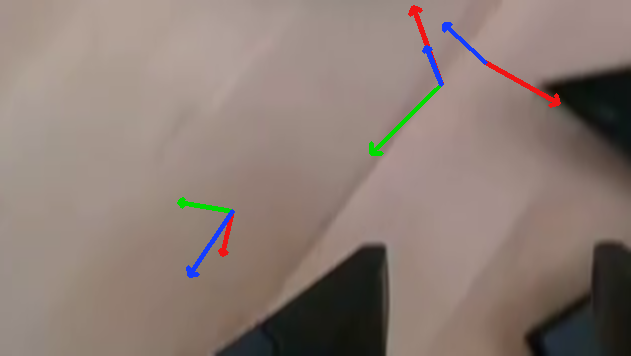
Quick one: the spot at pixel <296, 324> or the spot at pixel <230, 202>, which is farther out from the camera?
spot at pixel <230, 202>
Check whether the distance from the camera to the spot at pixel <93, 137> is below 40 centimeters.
yes
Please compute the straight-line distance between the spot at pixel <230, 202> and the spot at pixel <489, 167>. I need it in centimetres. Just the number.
8.0
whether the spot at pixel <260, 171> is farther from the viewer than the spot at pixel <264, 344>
yes
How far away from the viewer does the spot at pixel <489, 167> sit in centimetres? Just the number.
20.1
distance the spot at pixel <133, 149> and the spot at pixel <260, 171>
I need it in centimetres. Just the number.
3.5
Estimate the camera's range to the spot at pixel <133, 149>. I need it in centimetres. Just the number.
19.4
